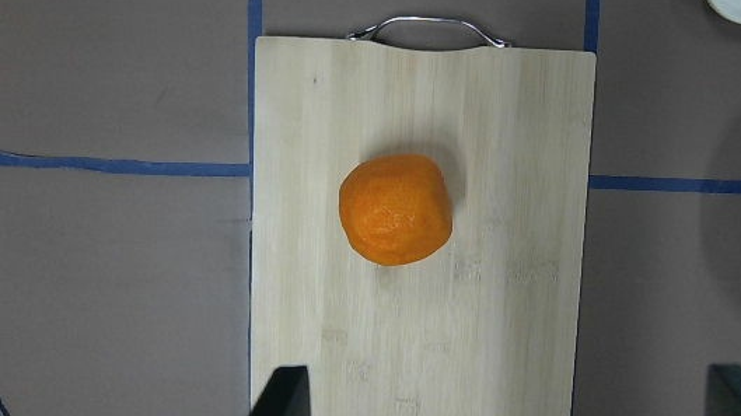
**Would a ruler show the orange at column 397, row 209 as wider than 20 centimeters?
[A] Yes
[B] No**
[B]

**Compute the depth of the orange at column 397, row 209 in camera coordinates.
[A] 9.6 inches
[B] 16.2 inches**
[B]

